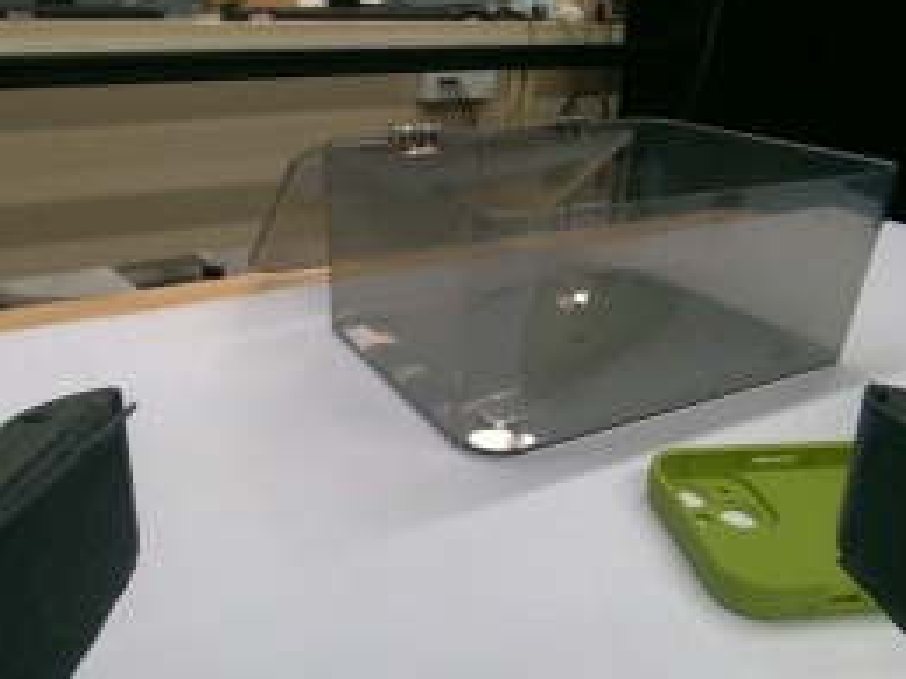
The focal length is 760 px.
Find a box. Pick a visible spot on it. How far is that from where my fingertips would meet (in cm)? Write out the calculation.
Where the fingertips would meet: at (468, 421), depth ≈ 11.4 cm
Box: at (606, 285), depth ≈ 28.5 cm
Ahead = object depth − fingertip depth = 28.5 − 11.4 = 17.1 cm
Right of the fingertips ≈ 6.7 cm
Down from the fingertips ≈ -4.0 cm
Straight-line distance = √(ahead² + right² + down²) = √(17.1² + 6.7² + (-4.0)²) = 18.8 cm
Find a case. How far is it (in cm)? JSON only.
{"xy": [760, 530], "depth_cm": 25.9}
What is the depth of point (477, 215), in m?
0.256
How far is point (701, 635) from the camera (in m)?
0.219
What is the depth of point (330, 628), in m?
0.220
